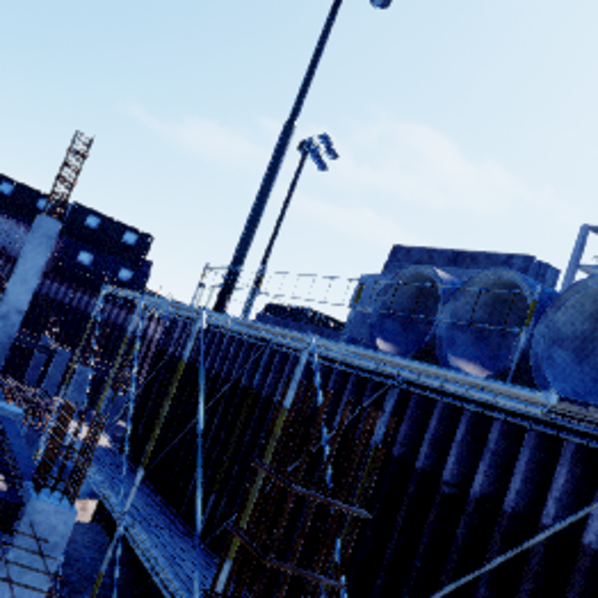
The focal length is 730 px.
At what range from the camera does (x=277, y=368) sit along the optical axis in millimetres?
14085

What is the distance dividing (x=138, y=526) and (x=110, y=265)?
112 feet

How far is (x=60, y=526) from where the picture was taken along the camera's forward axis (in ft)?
27.6

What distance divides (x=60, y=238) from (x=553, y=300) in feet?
126

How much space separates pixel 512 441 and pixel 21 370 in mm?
36710

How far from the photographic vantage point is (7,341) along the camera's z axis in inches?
680

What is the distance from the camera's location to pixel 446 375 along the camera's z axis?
8579 millimetres

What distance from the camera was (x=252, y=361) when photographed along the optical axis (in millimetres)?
14971

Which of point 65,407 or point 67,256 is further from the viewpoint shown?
point 67,256

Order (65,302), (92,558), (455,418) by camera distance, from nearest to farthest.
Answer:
(455,418)
(92,558)
(65,302)

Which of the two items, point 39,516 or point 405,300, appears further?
point 405,300

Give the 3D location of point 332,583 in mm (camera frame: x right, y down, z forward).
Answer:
(116, 1516, 4267)

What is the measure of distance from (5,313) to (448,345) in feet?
35.8

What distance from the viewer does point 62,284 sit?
4158 centimetres

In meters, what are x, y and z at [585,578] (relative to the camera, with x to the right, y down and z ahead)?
(2.49, 2.54, 7.89)

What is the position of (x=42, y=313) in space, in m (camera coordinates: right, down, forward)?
(-15.22, 0.92, 41.10)

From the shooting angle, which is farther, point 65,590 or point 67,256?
point 67,256

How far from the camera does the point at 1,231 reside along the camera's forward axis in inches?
1646

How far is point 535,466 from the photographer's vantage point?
8.83m

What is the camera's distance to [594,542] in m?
7.93

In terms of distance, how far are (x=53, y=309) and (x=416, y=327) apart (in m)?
32.4

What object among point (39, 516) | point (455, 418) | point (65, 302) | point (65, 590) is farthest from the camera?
point (65, 302)

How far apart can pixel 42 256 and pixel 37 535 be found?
10.5 metres
